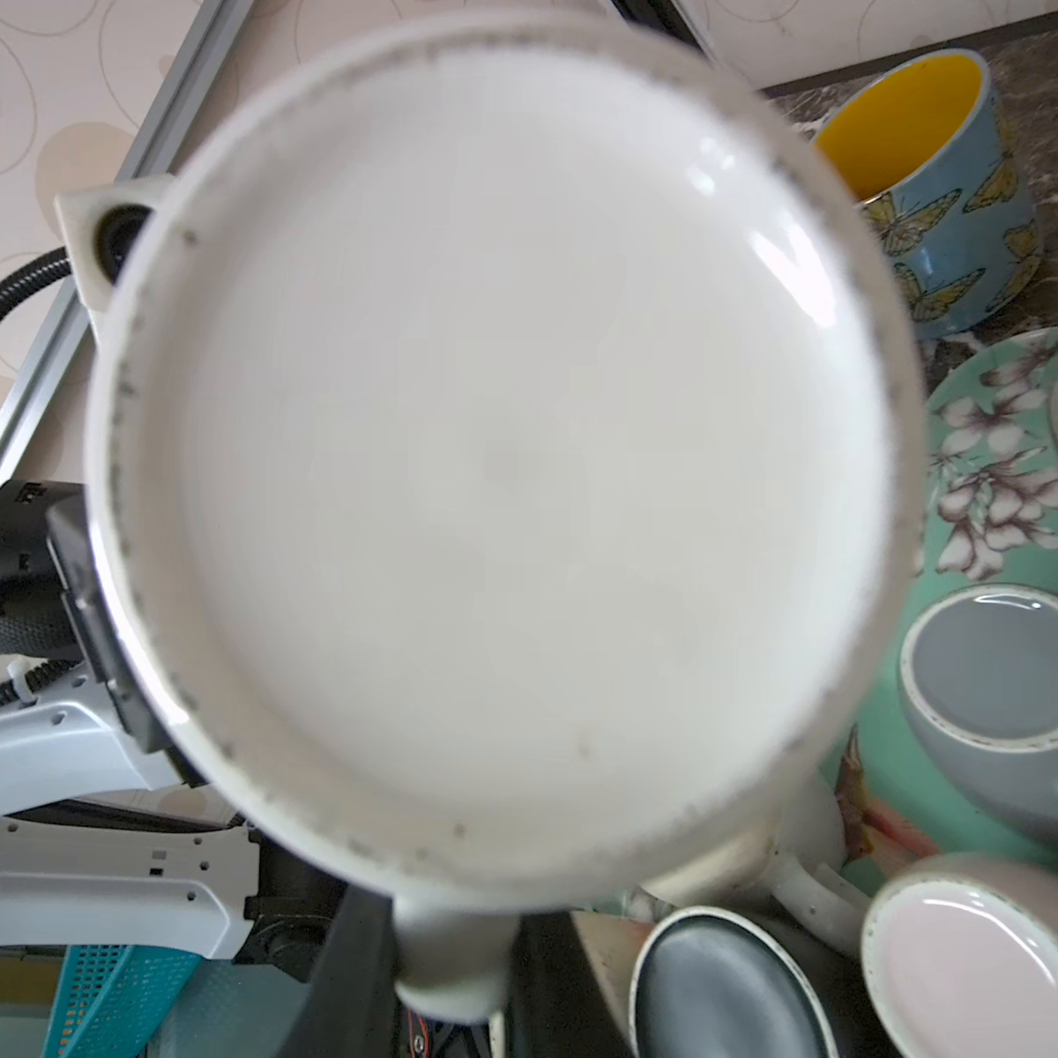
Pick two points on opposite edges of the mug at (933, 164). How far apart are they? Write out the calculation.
True size ≈ 13.1 cm
Edges: (885, 75), (1007, 302)
Size in the image = √((1007 − 885)² + (302 − 75)²) = 258 px
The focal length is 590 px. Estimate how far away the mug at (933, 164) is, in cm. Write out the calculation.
Depth = focal length × true size / size in the image = 590 × 13.1 / 258 = 30.0 cm
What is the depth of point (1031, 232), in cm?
31.0
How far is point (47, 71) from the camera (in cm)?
46.2
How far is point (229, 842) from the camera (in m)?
0.420
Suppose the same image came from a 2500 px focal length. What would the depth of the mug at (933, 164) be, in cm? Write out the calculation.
Depth = focal length × true size / size in the image = 2500 × 13.1 / 258 = 126.9 cm
